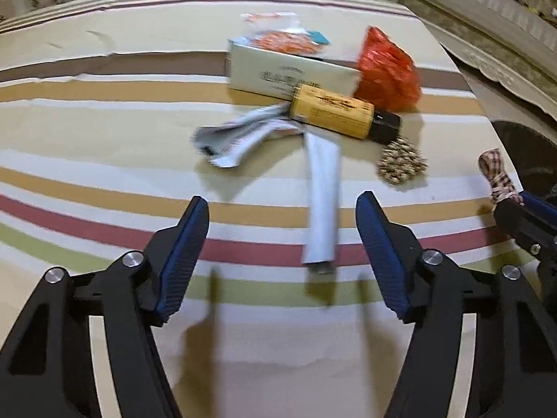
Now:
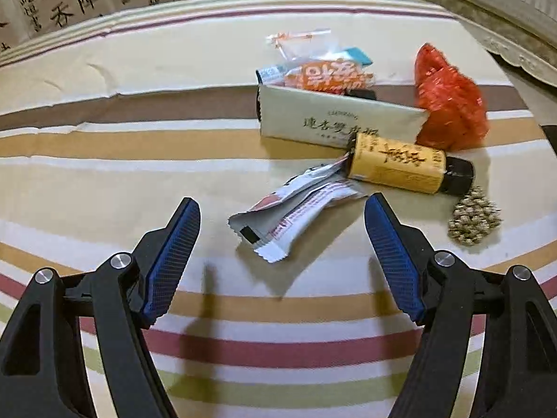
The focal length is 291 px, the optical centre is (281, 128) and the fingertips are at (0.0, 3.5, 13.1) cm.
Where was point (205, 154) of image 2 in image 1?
[182, 98]
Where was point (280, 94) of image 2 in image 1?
[242, 51]
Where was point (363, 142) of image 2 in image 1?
[304, 89]
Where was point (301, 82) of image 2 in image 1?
[261, 45]
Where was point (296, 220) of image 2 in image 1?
[245, 141]
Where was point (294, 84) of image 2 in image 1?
[255, 45]
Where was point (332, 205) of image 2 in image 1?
[277, 136]
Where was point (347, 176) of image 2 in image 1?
[291, 117]
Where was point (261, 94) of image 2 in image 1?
[231, 52]
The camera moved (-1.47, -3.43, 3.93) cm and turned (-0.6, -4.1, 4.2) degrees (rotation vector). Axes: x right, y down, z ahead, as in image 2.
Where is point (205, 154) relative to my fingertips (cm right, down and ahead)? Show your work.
Match in image 1: (182, 98)
Lens distortion: small
With the camera's turn undone = (182, 98) rotated by (0.6, 4.1, -4.2) degrees = (203, 102)
Shift in y = 102 - 154 = -52 px
Pixels from centre = 102 - 128 = -26 px
Depth = (focal length * move down - pixels from centre * move ahead) / shift = (291 * (-3.43) - (-26) * 3.93) / (-52) = (-998.13 - (-102.18)) / (-52) = -895.95 / (-52) = 17.2 cm
Right of the camera = (x - centre x) * depth / focal length = (205 - 281) * 17.2 / 291 = -4.5 cm
Down from the camera = (y - centre y) * depth / focal length = (154 - 128) * 17.2 / 291 = 1.5 cm
From the fingertips = (right, down, depth) - fingertips = (-4.5, 1.5, 17.2) - (0.0, 3.5, 13.1) = (-4.5, -2.0, 4.1) cm
Is that point where the fingertips would close? no
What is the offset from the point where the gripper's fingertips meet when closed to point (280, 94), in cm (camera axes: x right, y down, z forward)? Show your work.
Match in image 1: (242, 51)
Lens distortion: small
With the camera's turn undone = (242, 51) rotated by (0.6, 4.1, -4.2) degrees = (257, 51)
Shift in y = 51 - 94 = -43 px
Pixels from centre = 51 - 128 = -77 px
Depth = (focal length * move down - pixels from centre * move ahead) / shift = (291 * (-3.43) - (-77) * 3.93) / (-43) = (-998.13 - (-302.61)) / (-43) = -695.52 / (-43) = 16.2 cm
Right of the camera = (x - centre x) * depth / focal length = (280 - 281) * 16.2 / 291 = -0.1 cm
Down from the camera = (y - centre y) * depth / focal length = (94 - 128) * 16.2 / 291 = -1.9 cm
From the fingertips = (right, down, depth) - fingertips = (-0.1, -1.9, 16.2) - (0.0, 3.5, 13.1) = (-0.1, -5.4, 3.1) cm
Is that point where the fingertips would close? no
